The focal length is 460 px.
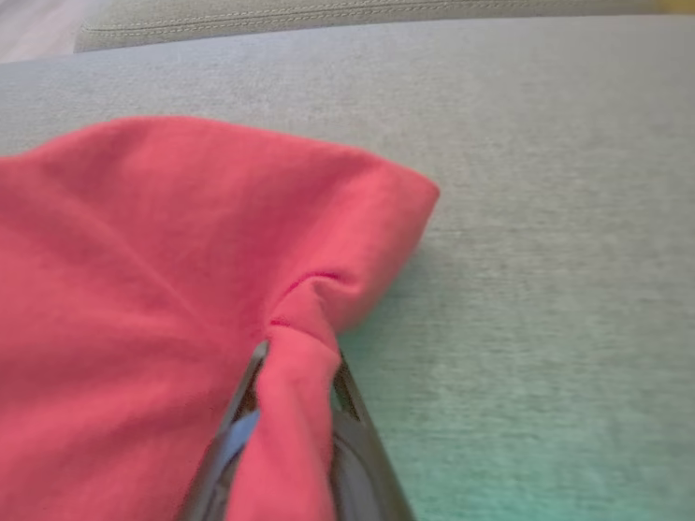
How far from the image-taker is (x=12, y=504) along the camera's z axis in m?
0.07

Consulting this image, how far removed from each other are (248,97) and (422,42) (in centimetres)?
9.9

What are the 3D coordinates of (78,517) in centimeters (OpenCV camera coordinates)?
(-4.7, 4.5, 7.1)

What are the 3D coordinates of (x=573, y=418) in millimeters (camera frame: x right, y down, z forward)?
(46, 32, 96)

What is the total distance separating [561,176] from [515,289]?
5.3 centimetres

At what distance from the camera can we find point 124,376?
91 millimetres

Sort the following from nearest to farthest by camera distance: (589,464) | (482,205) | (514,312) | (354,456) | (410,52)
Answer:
1. (354,456)
2. (589,464)
3. (514,312)
4. (482,205)
5. (410,52)

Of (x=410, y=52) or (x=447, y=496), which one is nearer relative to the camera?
(x=447, y=496)

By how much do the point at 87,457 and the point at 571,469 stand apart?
0.304ft

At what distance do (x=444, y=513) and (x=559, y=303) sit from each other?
60 millimetres

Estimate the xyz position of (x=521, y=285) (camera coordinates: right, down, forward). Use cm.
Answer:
(4.3, 0.7, 12.0)

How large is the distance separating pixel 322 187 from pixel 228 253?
0.03 metres

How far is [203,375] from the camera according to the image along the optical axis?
0.10 meters

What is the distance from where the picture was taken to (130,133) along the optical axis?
118mm

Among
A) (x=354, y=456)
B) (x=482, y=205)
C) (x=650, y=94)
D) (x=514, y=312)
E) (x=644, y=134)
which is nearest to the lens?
(x=354, y=456)

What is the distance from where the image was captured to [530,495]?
85 millimetres

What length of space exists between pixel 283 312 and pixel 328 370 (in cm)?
1.6

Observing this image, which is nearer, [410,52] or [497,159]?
[497,159]

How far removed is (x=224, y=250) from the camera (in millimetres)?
111

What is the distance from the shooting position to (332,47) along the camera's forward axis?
241 millimetres

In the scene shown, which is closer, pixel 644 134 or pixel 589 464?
pixel 589 464

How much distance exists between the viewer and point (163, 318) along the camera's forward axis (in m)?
0.10

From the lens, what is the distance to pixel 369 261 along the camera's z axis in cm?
10.3
